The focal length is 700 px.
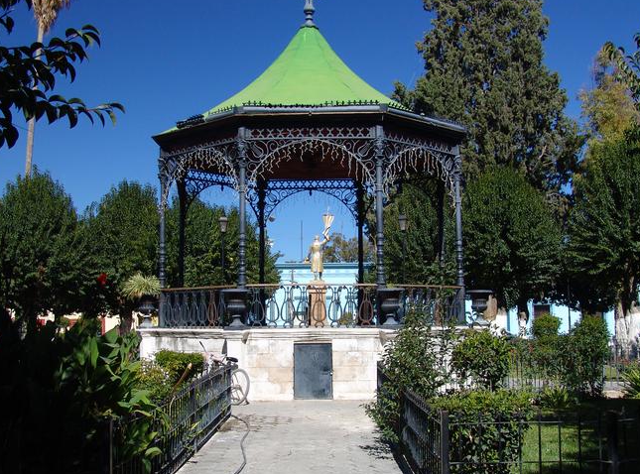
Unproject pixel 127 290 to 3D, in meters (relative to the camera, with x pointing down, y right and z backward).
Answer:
(1.92, -6.96, -25.21)

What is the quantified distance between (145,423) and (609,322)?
1856 inches

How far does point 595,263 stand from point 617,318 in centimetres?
561

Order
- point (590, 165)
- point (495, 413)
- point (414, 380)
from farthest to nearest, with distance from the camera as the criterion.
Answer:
1. point (590, 165)
2. point (414, 380)
3. point (495, 413)

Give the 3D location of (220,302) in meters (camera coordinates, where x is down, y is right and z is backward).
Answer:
(1.36, -2.04, -14.36)

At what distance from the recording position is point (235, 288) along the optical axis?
14401mm

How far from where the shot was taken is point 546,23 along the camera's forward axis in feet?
118

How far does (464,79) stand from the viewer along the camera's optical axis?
1412 inches

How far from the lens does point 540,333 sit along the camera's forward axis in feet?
61.0

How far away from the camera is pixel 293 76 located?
16932mm

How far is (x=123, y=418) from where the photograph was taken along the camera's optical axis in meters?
6.30

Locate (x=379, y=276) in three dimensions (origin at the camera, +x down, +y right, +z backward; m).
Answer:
(0.81, 1.23, -14.57)

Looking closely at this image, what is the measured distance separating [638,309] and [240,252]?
20.2 metres

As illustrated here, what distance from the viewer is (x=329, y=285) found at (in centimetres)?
1510

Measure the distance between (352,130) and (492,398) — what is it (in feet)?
30.4

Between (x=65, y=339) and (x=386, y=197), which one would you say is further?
(x=386, y=197)

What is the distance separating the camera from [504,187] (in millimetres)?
30264

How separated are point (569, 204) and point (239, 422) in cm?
2854

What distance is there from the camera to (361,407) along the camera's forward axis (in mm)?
12900

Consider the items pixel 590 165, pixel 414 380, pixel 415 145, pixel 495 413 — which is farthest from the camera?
pixel 590 165

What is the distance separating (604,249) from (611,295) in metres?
14.1

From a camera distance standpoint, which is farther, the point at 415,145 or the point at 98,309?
the point at 98,309

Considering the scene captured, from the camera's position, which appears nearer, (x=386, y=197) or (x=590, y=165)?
(x=386, y=197)
